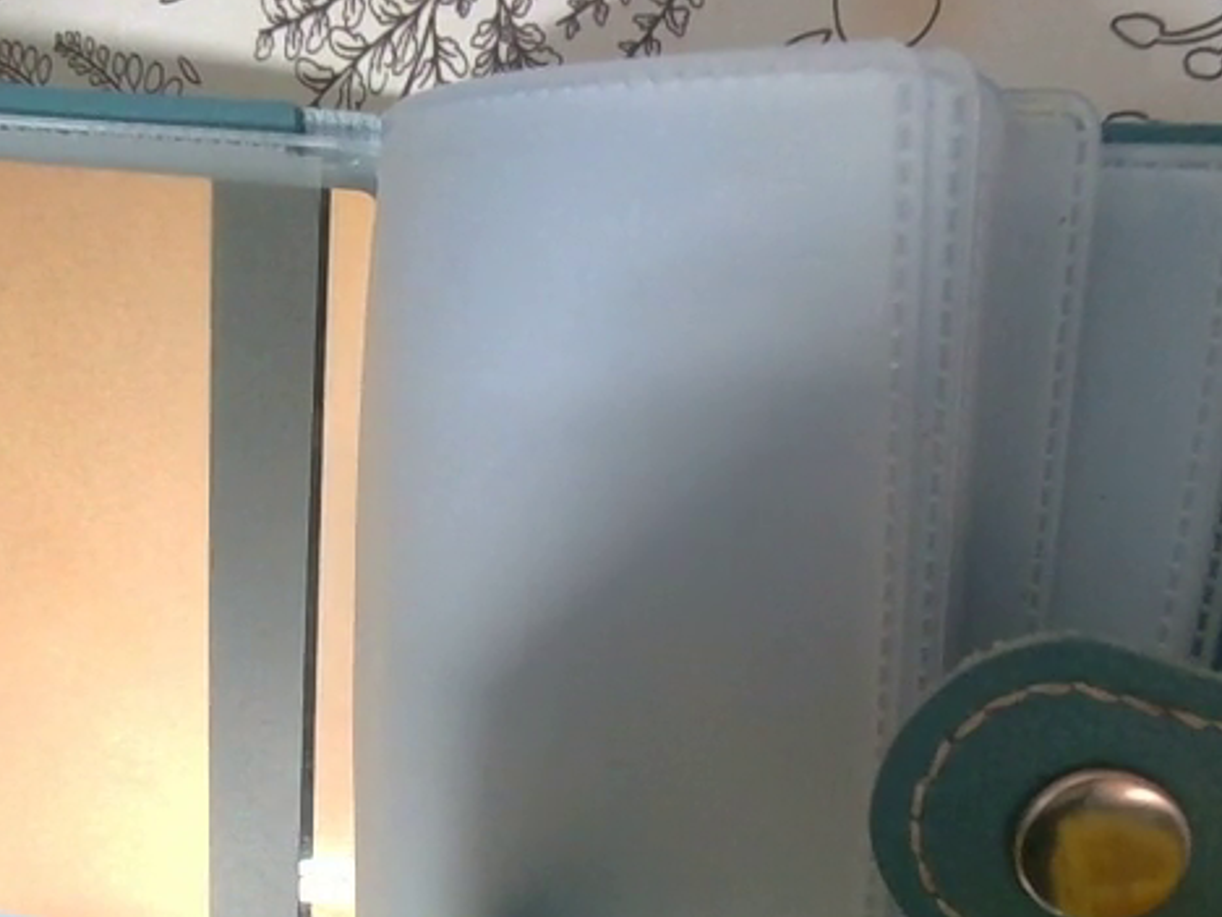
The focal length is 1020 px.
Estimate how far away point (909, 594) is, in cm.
8.0
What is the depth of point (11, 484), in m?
0.11
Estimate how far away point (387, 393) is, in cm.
9.1
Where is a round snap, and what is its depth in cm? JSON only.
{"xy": [1103, 842], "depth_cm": 6.7}
